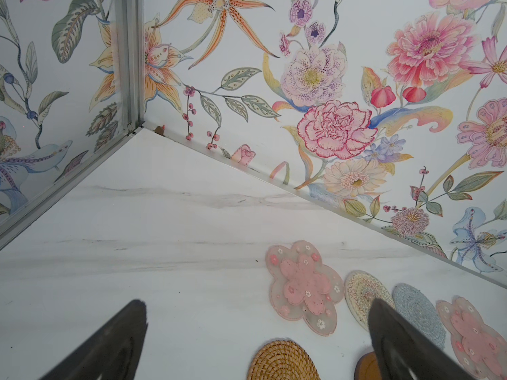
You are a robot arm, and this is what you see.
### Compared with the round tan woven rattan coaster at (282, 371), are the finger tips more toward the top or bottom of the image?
top

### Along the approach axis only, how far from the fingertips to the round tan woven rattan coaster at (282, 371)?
10.6cm

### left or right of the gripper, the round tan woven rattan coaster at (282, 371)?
right

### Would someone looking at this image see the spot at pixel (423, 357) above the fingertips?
no

